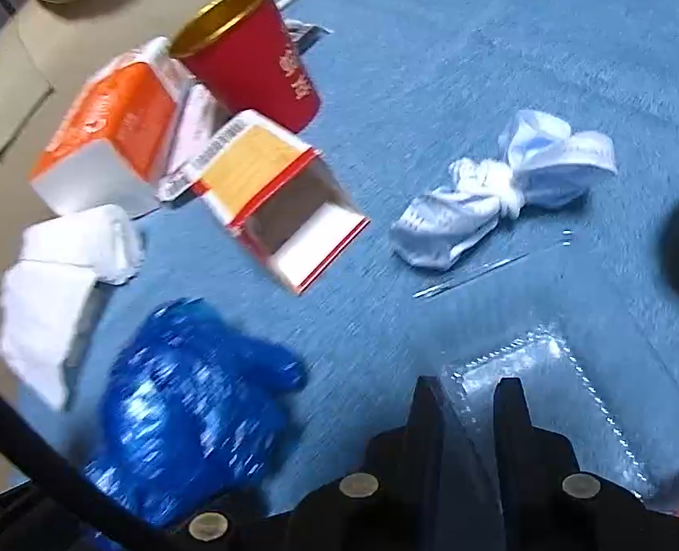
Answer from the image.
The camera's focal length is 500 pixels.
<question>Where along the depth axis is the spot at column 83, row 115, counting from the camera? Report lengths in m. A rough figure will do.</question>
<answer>Maybe 0.29 m.</answer>
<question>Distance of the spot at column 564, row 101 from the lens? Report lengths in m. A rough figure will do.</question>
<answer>Roughly 0.20 m.</answer>
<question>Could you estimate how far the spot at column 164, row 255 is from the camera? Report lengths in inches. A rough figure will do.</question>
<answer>Looks like 11 in.</answer>
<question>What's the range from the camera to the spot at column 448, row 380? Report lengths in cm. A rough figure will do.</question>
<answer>Roughly 16 cm from the viewpoint.</answer>
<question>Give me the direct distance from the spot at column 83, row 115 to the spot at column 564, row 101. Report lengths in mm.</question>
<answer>299 mm or so.</answer>
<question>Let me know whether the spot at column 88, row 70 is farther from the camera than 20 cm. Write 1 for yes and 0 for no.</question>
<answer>1</answer>
